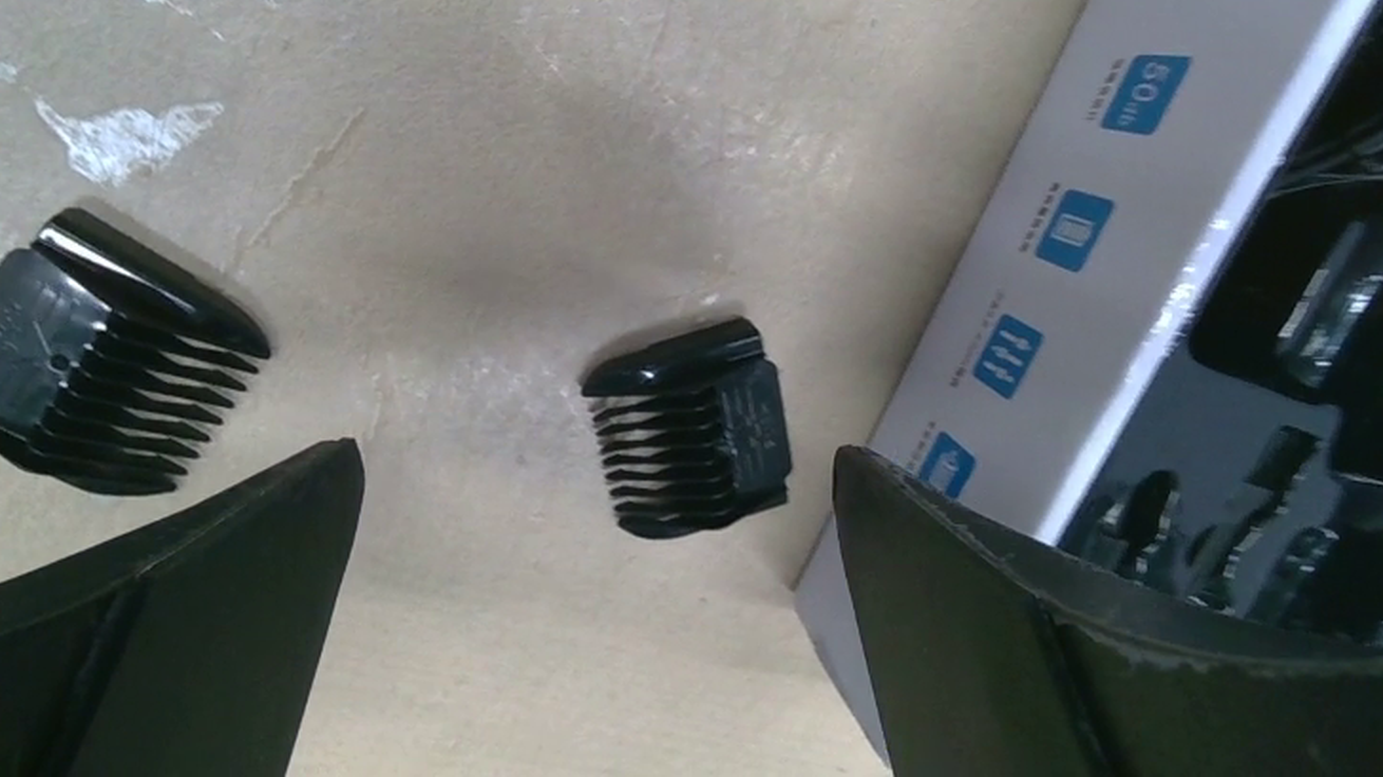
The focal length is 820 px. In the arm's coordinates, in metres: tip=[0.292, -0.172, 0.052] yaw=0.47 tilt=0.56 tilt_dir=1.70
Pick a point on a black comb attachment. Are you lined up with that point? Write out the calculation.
Black comb attachment: at (682, 396)
Where the gripper would land: (562, 375)
Gap right in the image ≈ 0.026 m
Gap up in the image ≈ -0.004 m
Image right, in the arm's axes = (cos(yaw), sin(yaw)) = (cos(0.47), sin(0.47)) = (0.892, 0.453)
Image up, in the arm's axes = (-sin(yaw), cos(yaw)) = (-0.453, 0.892)
Move = gap right * image right + gap up * image up = 0.026 * (0.892, 0.453) + (-0.004) * (-0.453, 0.892) = (0.025, 0.008) m
New position = tip + move = (0.292, -0.172) + (0.025, 0.008) = (0.317, -0.164) m
Distance to move = sqrt(0.025^2 + 0.008^2) = 0.026 m
Lined up (within 0.02 m)? 0.026 >= 0.02, so no
